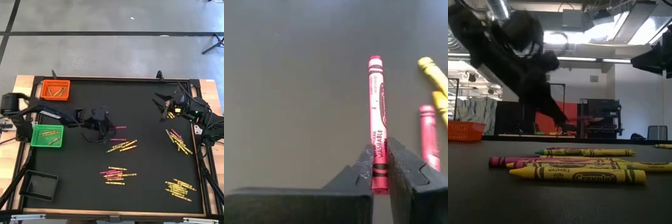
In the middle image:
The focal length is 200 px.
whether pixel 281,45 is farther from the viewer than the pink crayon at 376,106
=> Yep
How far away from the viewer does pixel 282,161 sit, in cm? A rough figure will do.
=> 17 cm
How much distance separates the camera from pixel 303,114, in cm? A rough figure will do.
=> 19 cm
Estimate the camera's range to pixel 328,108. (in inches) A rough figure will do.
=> 8 in
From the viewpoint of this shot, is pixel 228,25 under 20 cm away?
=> Nope
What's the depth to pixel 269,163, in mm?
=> 173 mm
